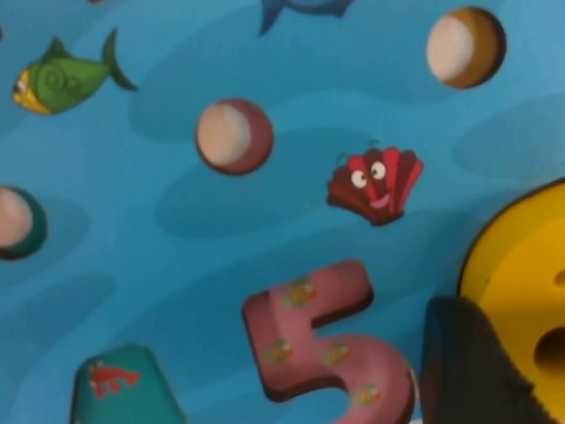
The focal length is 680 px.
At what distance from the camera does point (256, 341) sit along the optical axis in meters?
0.113

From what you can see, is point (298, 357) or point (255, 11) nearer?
point (255, 11)

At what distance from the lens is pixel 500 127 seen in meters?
0.109

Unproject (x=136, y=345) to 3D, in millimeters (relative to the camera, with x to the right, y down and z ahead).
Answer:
(-23, 21, 111)

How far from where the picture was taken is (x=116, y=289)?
107 millimetres

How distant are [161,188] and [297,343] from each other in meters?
0.035

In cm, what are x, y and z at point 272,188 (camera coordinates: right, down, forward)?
(-0.2, -0.4, 10.5)

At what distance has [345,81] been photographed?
10.3 centimetres

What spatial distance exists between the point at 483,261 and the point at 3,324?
7.6cm

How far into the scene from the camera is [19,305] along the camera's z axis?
0.107 meters

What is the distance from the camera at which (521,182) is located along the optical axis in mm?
113

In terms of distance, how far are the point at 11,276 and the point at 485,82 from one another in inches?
3.09

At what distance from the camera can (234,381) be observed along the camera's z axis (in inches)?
4.55

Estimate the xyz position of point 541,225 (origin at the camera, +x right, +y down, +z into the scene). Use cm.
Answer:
(4.1, 0.2, 10.7)

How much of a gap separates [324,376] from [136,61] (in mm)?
61

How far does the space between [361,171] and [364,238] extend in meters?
0.011

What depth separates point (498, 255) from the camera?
0.108m

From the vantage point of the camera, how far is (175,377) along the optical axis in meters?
0.114
